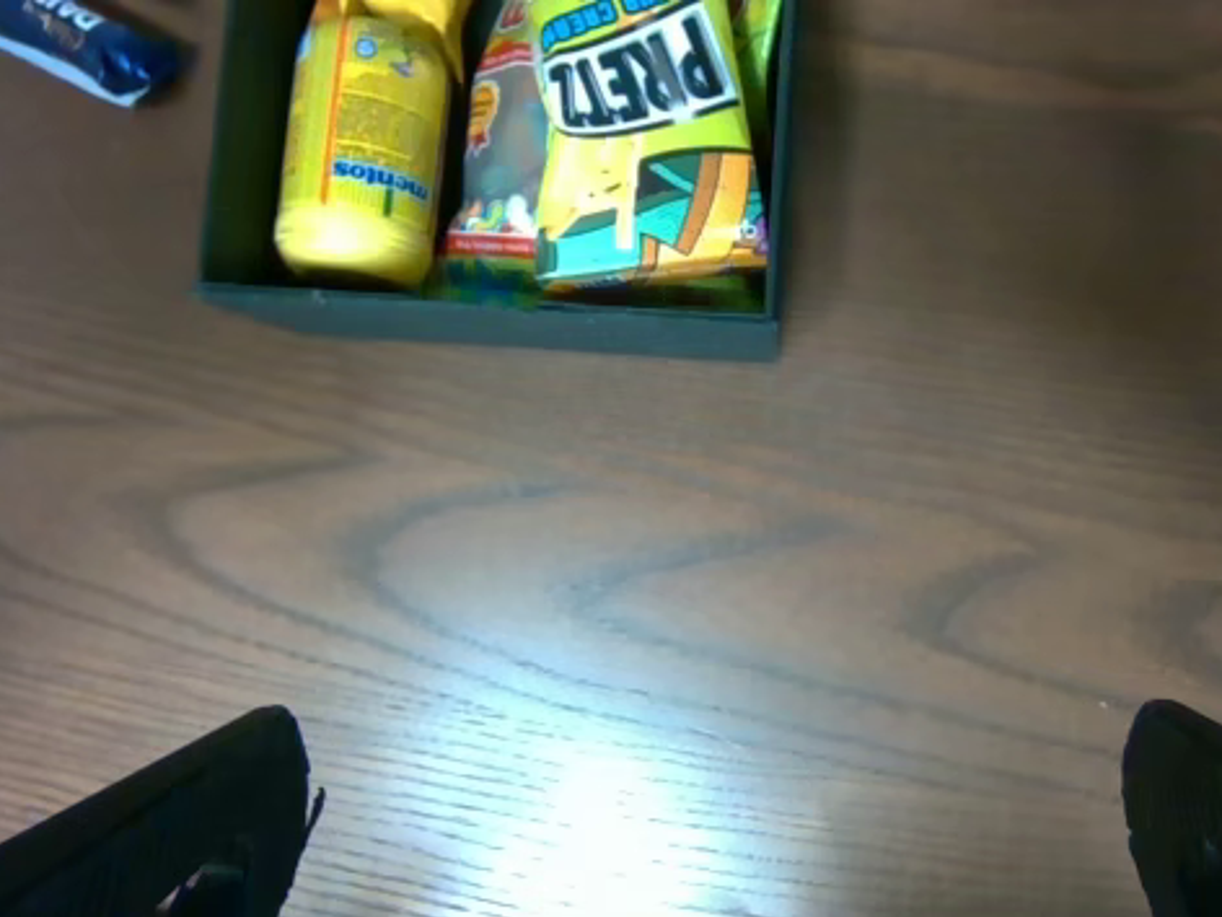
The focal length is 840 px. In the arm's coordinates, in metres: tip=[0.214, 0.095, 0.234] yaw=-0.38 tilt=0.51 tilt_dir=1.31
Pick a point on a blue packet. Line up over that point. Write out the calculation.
Blue packet: pixel (120, 63)
Spot straight below the gripper: (744, 599)
Error right in the picture ~ -0.259 m
Error up in the picture ~ 0.219 m
Picture right, in the arm's axes = (cos(yaw), sin(yaw)) = (cos(-0.38), sin(-0.38)) = (0.929, -0.371)
Picture up, in the arm's axes = (-sin(yaw), cos(yaw)) = (0.371, 0.929)
Move = error right * picture right + error up * picture up = -0.259 * (0.929, -0.371) + 0.219 * (0.371, 0.929) = (-0.159, 0.300) m
New position = tip + move = (0.214, 0.095) + (-0.159, 0.300) = (0.055, 0.395) m
Distance to move = sqrt((-0.159)**2 + 0.300**2) = 0.340 m
Lined up before moving (within 0.02 m)? 0.340 >= 0.02, so no
